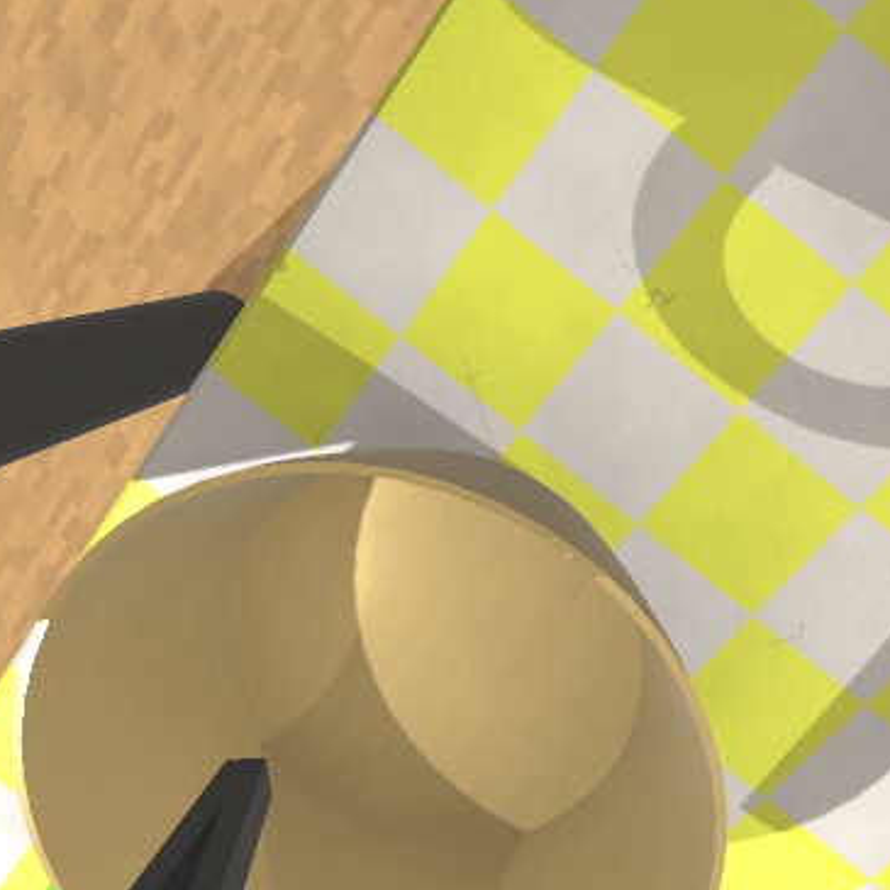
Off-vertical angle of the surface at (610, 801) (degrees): 14
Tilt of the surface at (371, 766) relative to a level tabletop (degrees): 0
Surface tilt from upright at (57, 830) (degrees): 9
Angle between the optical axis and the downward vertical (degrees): 18
